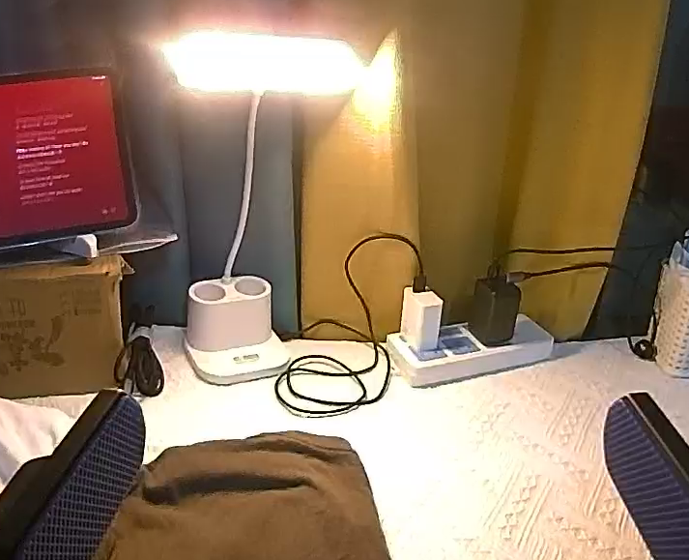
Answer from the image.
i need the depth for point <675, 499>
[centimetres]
It's about 8.0 centimetres away.

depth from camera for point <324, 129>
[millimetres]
It's 558 millimetres away.

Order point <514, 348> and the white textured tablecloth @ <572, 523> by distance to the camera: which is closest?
The white textured tablecloth @ <572, 523>, I think.

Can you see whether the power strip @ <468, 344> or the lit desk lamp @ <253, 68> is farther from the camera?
The power strip is farther.

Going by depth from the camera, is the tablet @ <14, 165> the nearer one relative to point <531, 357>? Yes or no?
Yes.

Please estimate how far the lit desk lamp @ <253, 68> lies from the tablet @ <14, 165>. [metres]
Around 0.246 metres.

